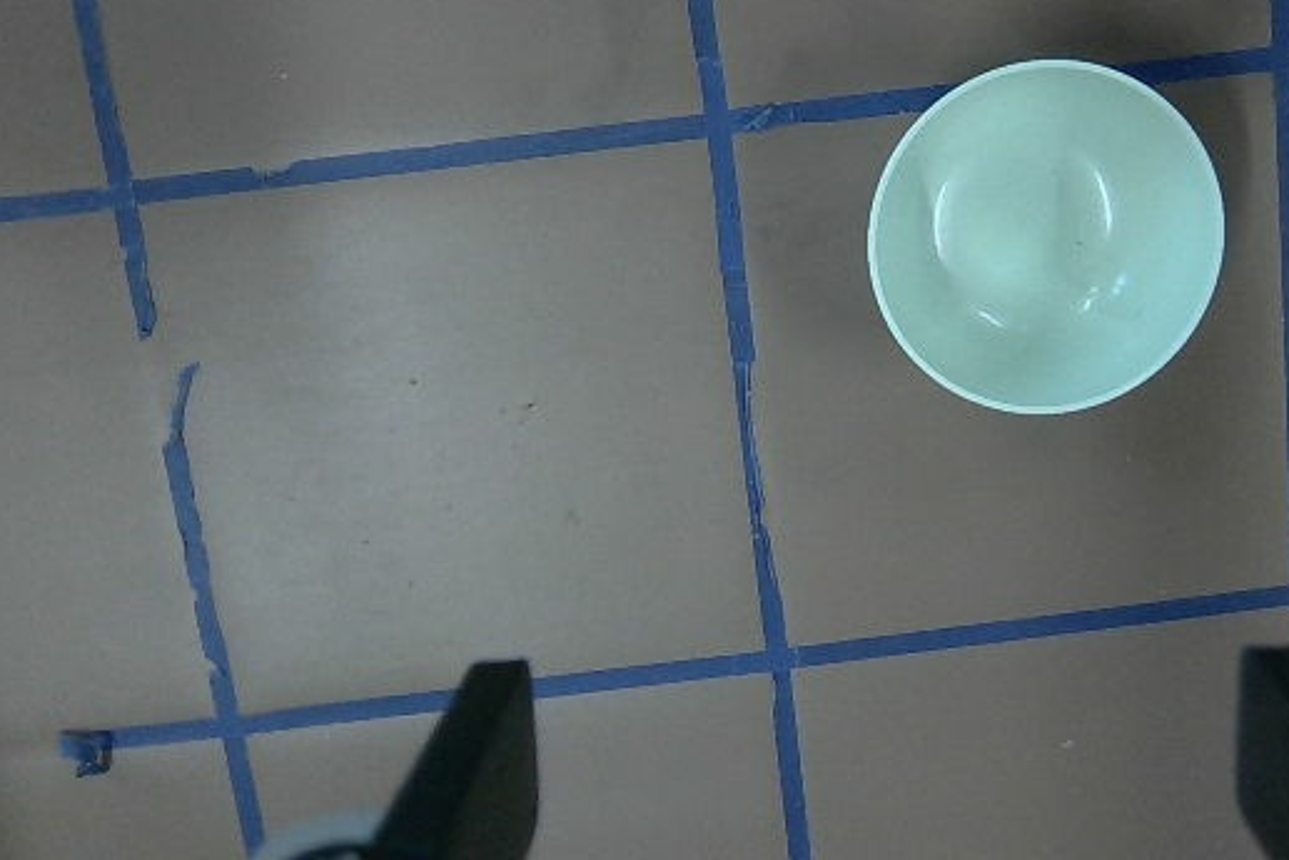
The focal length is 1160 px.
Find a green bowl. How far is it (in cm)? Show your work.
Pixel: (1045, 243)
Opposite edges: (868, 236), (1222, 236)
Size in the image = 1222 - 868 = 354 px
Actual size ≈ 13.5 cm
Distance from the camera = focal length × actual size / size in the image = 1160 × 13.5 / 354 = 44.2 cm
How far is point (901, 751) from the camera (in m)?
0.532
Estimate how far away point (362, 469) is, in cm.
50.0
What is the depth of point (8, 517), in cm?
49.8
